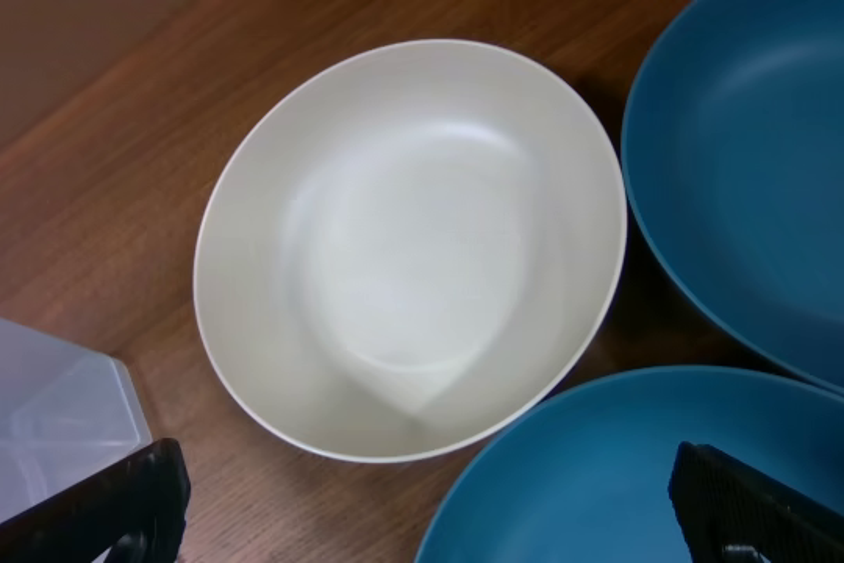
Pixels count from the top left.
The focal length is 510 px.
### Relative to the gripper, how far over to the left or right is the white bowl near <413, 229> in m?
Probably 0.017 m to the left.

### Relative to the gripper, how far over to the left or right is the blue plate near <785, 139> in m?
Probably 0.163 m to the right.

### From the hand camera, give the blue plate near <785, 139>'s vertical offset from the gripper centerline. Answer in m.
Roughly 0.032 m up.

### What's the depth to the blue plate near <785, 139> in m?
It's roughly 0.241 m from the lens.

